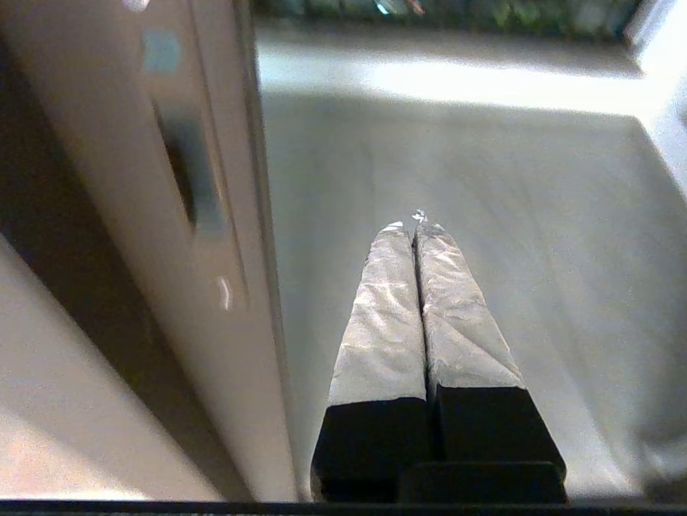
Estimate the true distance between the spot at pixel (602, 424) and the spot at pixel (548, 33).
~1.41 meters.

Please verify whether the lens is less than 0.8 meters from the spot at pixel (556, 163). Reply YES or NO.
NO.

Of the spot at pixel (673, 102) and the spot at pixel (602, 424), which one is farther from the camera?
The spot at pixel (673, 102).

